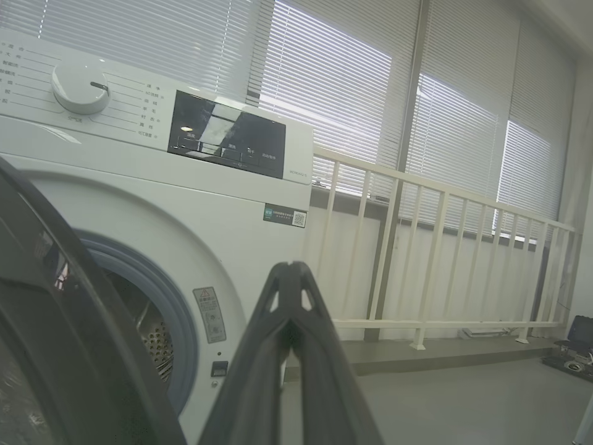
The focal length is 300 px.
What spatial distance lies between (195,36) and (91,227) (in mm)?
1213

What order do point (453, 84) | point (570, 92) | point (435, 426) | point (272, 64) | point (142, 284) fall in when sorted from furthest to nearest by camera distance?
1. point (570, 92)
2. point (453, 84)
3. point (272, 64)
4. point (435, 426)
5. point (142, 284)

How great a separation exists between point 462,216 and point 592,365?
1.331 metres

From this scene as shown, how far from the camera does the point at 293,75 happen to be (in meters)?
1.453

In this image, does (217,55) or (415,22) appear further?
(415,22)

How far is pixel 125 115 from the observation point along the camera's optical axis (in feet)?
1.168

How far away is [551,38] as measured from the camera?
2370 mm

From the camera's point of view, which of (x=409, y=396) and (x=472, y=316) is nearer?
(x=409, y=396)

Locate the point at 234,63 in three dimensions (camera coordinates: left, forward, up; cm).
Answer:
(26.7, 132.5, 68.2)

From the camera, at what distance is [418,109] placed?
5.853ft

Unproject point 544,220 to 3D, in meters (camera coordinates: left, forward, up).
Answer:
(-1.858, 2.208, 0.016)

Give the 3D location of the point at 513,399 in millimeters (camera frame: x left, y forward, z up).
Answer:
(-1021, 1338, -835)

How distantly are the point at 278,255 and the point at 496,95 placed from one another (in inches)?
93.15

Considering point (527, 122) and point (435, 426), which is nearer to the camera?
point (435, 426)

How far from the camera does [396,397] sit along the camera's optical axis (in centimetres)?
120.6

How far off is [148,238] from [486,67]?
2.438 metres

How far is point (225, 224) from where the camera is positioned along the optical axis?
15.47 inches

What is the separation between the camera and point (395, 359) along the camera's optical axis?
1460mm

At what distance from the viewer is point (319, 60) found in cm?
150.6

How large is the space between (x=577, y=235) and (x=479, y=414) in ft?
6.894

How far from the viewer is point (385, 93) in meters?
1.678

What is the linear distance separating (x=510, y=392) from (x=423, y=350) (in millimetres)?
431

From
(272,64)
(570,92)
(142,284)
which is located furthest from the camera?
(570,92)
